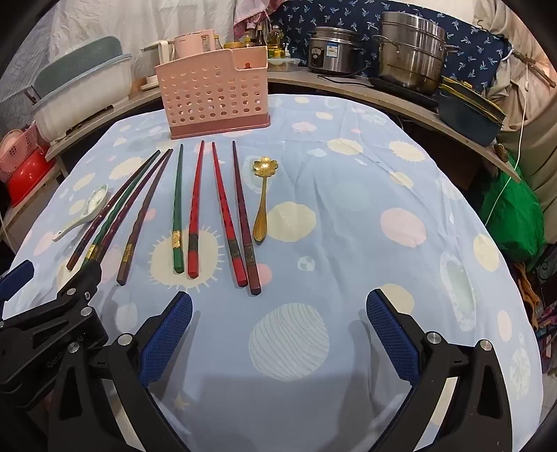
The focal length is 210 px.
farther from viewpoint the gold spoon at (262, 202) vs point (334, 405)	the gold spoon at (262, 202)
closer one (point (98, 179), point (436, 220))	point (436, 220)
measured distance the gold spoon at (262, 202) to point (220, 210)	4 cm
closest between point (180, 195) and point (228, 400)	point (228, 400)
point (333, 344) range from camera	11 cm
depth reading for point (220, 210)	20 cm
